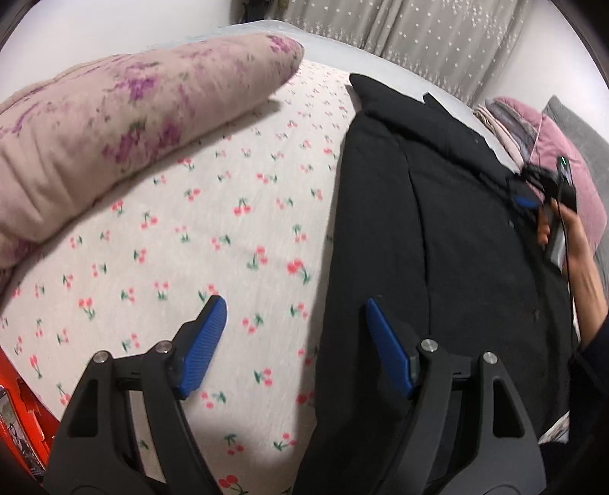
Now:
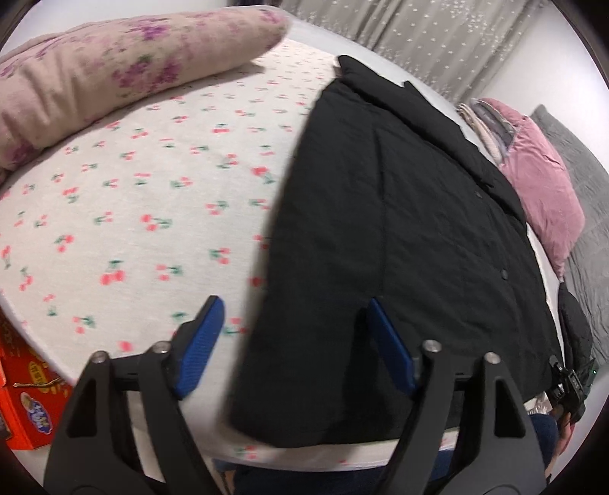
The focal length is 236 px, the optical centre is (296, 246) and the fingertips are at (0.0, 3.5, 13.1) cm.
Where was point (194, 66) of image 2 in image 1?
[199, 122]
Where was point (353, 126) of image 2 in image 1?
[388, 180]
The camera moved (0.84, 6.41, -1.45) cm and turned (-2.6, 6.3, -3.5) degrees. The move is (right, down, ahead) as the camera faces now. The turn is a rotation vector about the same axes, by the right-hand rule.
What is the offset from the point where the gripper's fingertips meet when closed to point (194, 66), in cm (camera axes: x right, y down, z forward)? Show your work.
Same point in image 1: (199, 122)
Lens distortion: too large to triangulate
Estimated depth ≈ 17.9 cm
Right of the camera ≈ -10.9 cm
Down from the camera ≈ -19.2 cm
Offset = (right, down, depth) - fingertips = (-10.9, -19.2, 17.9) - (0.0, 3.5, 13.1) = (-10.9, -22.7, 4.8) cm
Between the fingers? no
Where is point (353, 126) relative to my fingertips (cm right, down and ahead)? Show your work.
Same point in image 1: (388, 180)
Lens distortion: too large to triangulate
Estimated depth ≈ 23.5 cm
Right of the camera ≈ 6.3 cm
Down from the camera ≈ -13.4 cm
Offset = (right, down, depth) - fingertips = (6.3, -13.4, 23.5) - (0.0, 3.5, 13.1) = (6.3, -16.9, 10.4) cm
Between the fingers? no
